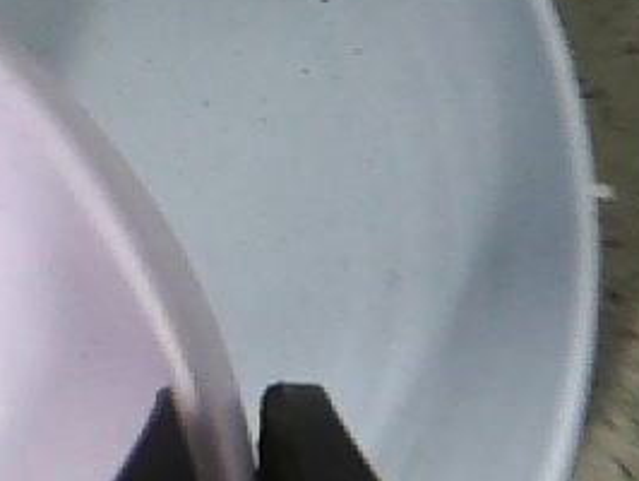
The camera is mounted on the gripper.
### Can you tell me whether the surface at (x=493, y=299) or the surface at (x=152, y=357) is closer to the camera?
surface at (x=152, y=357)

### So how far away from us is the surface at (x=181, y=179) in this picture in m? Just the number.
0.215

### Could you estimate how far the surface at (x=200, y=8) is from the camera in m? Just the number.
0.215

### What's the camera depth reading for the surface at (x=380, y=94) in m? Just the number.
0.209

